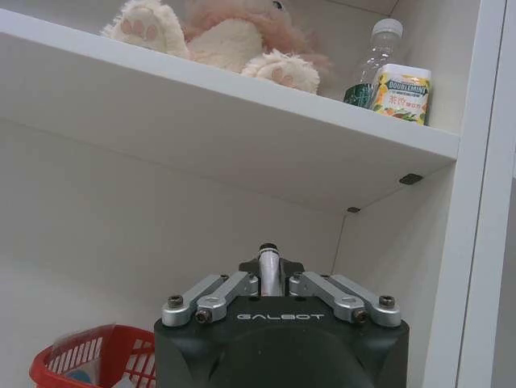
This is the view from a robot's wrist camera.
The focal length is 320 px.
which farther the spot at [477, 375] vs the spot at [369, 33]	The spot at [369, 33]
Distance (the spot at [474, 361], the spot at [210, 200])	33cm
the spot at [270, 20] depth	38cm
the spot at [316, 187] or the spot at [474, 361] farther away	The spot at [316, 187]
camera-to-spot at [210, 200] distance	44cm
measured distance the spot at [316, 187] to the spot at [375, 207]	6cm
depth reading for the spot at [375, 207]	33cm
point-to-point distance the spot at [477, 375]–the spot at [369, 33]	49cm
